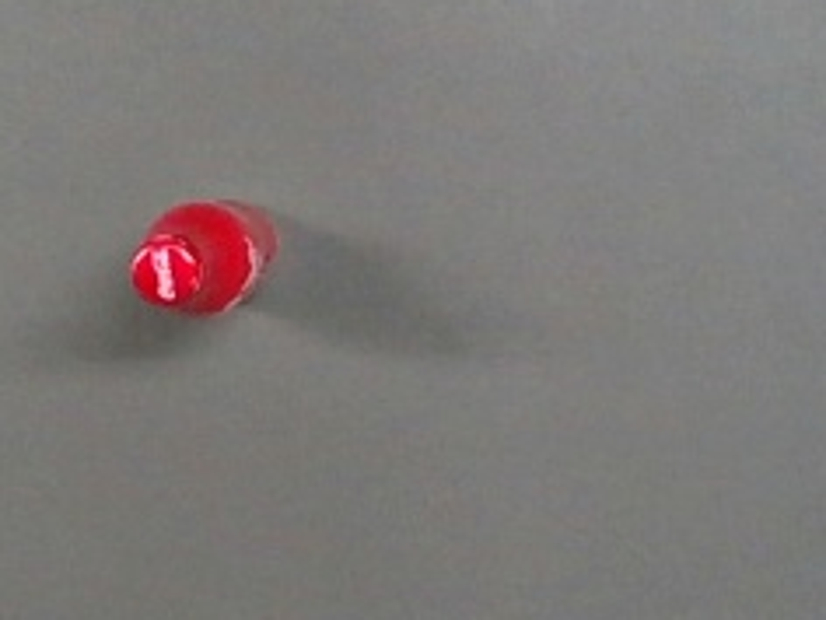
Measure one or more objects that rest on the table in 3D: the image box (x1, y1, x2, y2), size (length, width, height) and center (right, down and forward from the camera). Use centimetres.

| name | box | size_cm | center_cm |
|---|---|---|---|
| red bottle | [130, 200, 276, 315] | [4.7, 3.9, 18.5] | [-9.1, -2.7, 62.3] |

